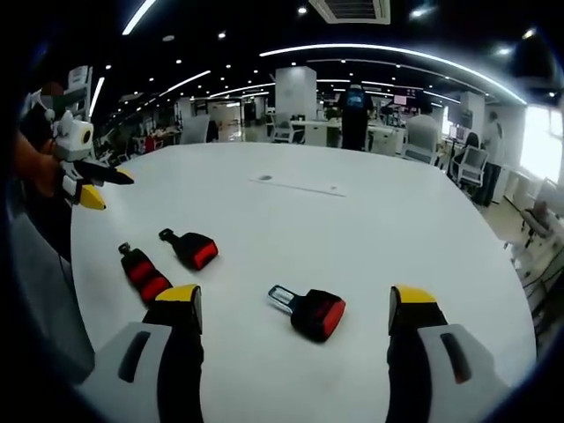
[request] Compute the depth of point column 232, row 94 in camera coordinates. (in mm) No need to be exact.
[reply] Approx. 5472 mm
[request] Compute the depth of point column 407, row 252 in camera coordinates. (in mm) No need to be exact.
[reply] Approx. 260 mm
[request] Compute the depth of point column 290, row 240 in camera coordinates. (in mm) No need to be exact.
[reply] Approx. 307 mm
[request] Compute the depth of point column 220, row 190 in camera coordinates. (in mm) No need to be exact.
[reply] Approx. 494 mm
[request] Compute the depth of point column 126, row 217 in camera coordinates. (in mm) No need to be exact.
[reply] Approx. 376 mm
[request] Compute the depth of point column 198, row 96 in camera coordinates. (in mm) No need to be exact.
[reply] Approx. 5281 mm
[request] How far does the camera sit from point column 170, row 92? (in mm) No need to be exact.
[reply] Approx. 4583 mm
